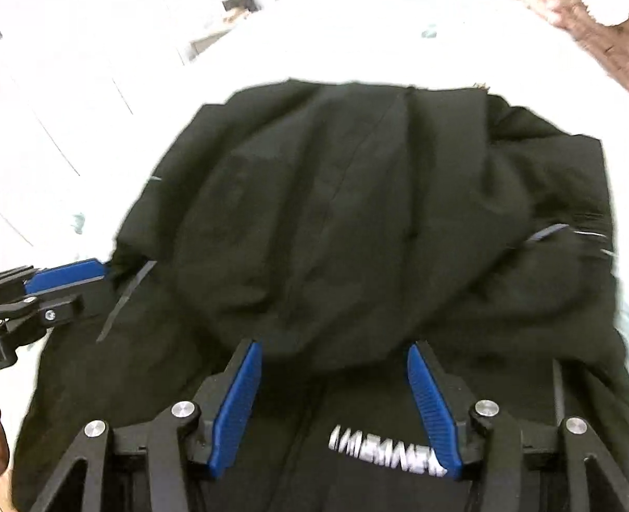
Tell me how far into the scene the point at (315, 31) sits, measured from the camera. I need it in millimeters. 701
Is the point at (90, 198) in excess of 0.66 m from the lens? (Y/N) N.
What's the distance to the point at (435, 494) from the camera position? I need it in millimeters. 144
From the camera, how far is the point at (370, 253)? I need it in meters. 0.17
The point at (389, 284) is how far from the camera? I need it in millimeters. 164
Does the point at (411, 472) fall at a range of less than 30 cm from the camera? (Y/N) Y.
